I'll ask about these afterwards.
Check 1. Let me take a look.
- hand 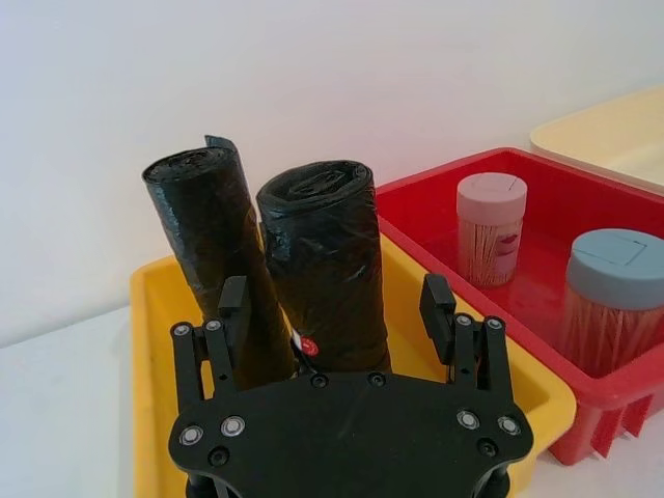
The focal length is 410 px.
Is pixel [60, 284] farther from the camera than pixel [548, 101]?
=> no
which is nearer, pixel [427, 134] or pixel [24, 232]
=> Pixel [24, 232] is the nearer one.
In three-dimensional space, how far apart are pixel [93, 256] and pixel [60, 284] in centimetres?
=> Straight line: 4.5cm.
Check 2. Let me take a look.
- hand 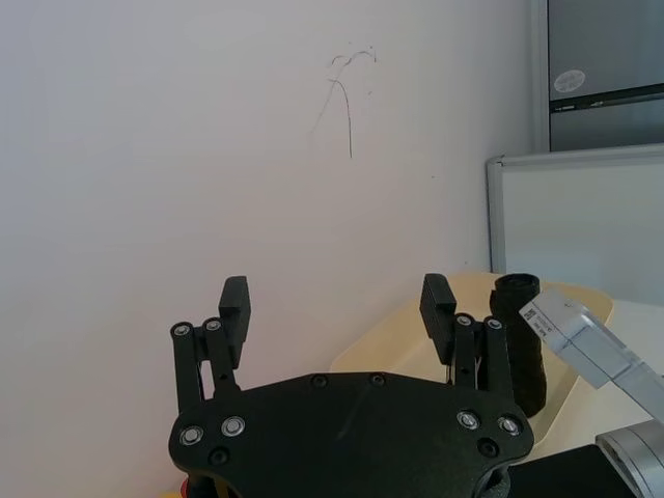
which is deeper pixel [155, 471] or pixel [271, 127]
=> The more distant is pixel [271, 127].
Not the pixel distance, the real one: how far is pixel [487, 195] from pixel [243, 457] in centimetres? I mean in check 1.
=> approx 29.7cm
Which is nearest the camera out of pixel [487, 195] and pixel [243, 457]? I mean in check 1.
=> Pixel [243, 457] sits closer.
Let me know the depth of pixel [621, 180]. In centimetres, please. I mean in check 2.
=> Roughly 77.0cm from the viewpoint.
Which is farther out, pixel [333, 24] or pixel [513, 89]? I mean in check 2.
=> The farther one is pixel [513, 89].
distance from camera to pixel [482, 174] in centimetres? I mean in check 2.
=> It's 92.7cm away.
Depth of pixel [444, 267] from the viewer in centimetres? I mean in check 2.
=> 83.5cm.
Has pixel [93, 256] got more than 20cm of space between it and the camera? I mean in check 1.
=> yes
